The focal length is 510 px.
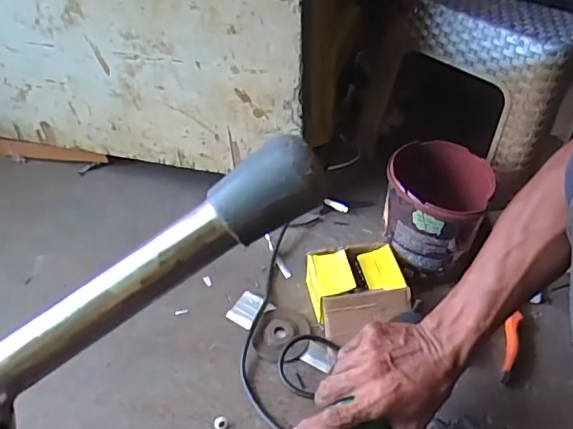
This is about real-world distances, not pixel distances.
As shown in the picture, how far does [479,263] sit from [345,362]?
16.0 cm

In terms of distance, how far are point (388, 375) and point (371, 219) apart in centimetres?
38.9

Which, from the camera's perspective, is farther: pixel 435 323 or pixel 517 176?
pixel 517 176

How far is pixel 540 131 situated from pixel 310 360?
1.508ft

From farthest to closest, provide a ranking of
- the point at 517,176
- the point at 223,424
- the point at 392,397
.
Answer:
the point at 517,176
the point at 223,424
the point at 392,397

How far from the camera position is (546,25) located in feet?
2.228

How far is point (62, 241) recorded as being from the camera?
0.772 meters

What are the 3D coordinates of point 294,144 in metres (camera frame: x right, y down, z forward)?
(0.003, -0.027, 0.196)

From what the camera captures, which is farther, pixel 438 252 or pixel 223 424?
pixel 438 252

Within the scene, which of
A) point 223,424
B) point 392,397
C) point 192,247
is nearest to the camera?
point 192,247

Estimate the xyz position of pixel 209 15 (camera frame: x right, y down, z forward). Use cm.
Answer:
(-9.4, -24.6, 62.6)

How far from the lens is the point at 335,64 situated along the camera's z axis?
98.9cm

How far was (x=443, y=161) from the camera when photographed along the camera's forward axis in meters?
0.693

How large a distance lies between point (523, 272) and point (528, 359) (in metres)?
0.253

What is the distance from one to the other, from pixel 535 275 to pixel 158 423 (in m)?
0.426

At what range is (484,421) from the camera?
579mm

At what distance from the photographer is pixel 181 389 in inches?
23.80

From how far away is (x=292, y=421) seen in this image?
575mm

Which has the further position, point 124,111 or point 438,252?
point 124,111

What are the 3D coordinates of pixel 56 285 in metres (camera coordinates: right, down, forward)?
(-0.308, 0.095, 0.712)

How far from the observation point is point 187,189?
848 millimetres

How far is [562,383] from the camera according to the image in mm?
616

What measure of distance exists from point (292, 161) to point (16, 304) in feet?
2.040
